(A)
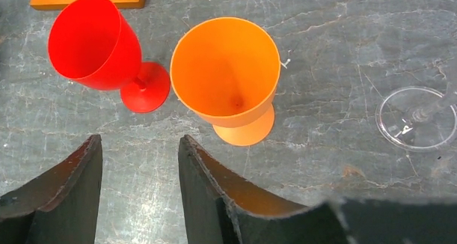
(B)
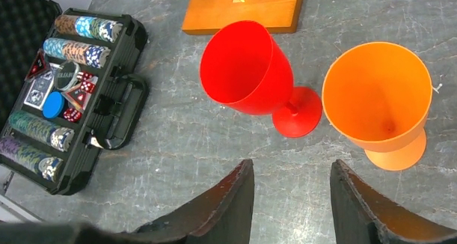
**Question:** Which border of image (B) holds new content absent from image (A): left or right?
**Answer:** Left.

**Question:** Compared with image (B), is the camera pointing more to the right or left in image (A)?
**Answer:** Right.

